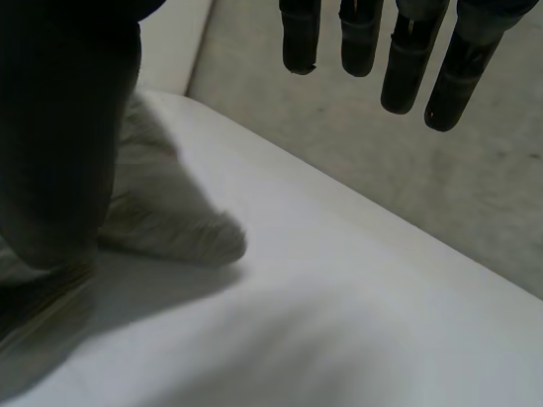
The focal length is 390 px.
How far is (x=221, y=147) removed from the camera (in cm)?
63.5

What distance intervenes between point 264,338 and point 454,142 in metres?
0.454

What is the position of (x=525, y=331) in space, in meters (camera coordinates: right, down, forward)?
(0.279, 0.141, 0.414)

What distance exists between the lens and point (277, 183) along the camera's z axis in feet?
1.855

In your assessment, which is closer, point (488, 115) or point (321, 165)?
point (488, 115)

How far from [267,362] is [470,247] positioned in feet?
1.432

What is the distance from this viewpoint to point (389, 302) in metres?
0.369

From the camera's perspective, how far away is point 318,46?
2.338 ft

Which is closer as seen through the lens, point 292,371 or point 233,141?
point 292,371

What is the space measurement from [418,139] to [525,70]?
0.167 meters

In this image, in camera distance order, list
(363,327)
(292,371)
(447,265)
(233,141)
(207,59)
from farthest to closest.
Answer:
1. (207,59)
2. (233,141)
3. (447,265)
4. (363,327)
5. (292,371)

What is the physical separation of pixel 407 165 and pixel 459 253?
159 mm

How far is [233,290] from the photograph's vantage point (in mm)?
307

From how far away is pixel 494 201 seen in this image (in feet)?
1.798

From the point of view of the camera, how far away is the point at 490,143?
54.7 cm

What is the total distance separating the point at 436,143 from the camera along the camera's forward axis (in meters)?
0.593

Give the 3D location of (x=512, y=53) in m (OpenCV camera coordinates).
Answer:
(0.332, -0.206, 0.523)

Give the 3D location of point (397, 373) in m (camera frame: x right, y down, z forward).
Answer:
(0.094, 0.127, 0.284)

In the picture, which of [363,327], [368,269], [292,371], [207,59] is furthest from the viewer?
[207,59]

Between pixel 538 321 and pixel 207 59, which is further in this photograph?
pixel 207 59

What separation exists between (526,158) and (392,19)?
300mm

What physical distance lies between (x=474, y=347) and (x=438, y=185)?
30.1 centimetres

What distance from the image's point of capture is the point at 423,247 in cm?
54.0
